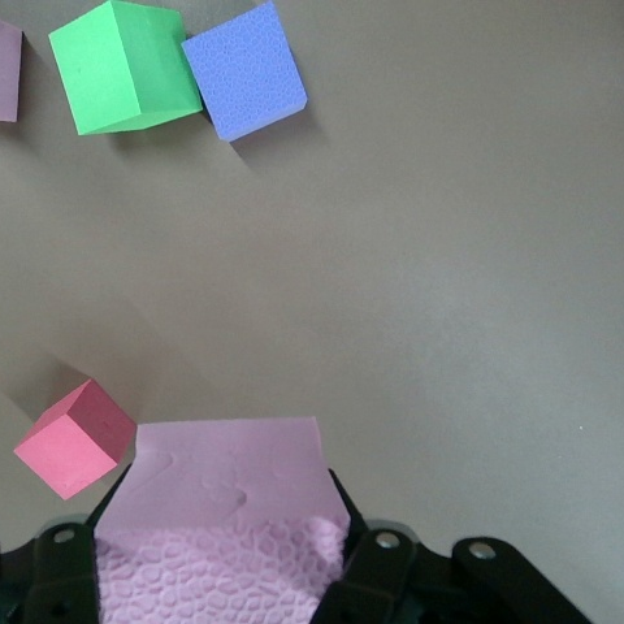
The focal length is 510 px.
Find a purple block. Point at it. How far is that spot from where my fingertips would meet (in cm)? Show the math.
Where the fingertips would meet: pixel (231, 508), depth ≈ 16.4 cm
Purple block: pixel (246, 83), depth ≈ 30.9 cm
Ahead = object depth − fingertip depth = 30.9 − 16.4 = 14.5 cm
Right of the fingertips ≈ 0.0 cm
Down from the fingertips ≈ -20.6 cm
Total distance = √(ahead² + right² + down²) = √(14.5² + 0.0² + (-20.6)²) = 25.2 cm
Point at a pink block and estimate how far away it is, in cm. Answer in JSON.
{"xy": [220, 475], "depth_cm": 14.4}
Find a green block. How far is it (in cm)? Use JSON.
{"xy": [122, 65], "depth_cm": 29.0}
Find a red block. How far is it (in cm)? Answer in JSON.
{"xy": [74, 438], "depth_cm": 38.9}
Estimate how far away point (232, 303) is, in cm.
41.5
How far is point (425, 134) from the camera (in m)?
0.37
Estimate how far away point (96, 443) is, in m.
0.39
